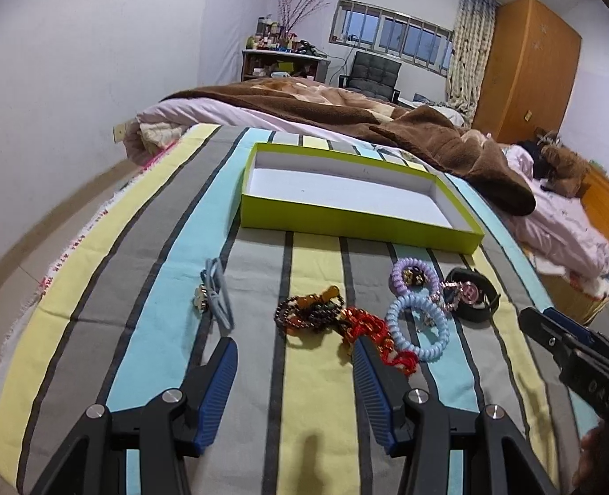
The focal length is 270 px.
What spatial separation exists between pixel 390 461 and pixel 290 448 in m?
0.058

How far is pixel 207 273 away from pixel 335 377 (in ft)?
0.373

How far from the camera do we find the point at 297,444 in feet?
0.386

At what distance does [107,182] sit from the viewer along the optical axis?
1148mm

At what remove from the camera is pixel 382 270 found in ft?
0.786

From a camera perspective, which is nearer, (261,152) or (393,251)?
(393,251)

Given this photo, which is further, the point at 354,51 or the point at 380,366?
the point at 354,51

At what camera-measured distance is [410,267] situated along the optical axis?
241 mm

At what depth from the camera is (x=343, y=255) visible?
24.6 centimetres

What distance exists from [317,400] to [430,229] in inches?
8.05

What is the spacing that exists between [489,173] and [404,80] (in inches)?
88.02

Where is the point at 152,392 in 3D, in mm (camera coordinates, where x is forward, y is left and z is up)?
(122, 86, -81)

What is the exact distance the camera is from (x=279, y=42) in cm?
211.5

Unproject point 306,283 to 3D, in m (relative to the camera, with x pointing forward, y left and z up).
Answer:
(0.212, -0.002, -0.028)

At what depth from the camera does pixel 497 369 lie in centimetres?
17.2

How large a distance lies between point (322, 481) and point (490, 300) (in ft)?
0.738

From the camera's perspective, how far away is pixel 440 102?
215.3 centimetres

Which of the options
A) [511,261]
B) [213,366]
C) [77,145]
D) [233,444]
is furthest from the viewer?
[77,145]

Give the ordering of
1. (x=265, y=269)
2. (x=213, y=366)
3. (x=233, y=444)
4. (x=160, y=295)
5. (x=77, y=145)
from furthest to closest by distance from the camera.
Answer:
(x=77, y=145), (x=265, y=269), (x=160, y=295), (x=233, y=444), (x=213, y=366)

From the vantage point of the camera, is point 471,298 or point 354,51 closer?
point 471,298

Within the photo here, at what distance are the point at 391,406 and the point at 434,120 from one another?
0.959 m

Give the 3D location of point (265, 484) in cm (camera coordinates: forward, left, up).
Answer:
(9.7, 1.8, -11.7)

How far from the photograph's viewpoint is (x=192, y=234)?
22.9 centimetres
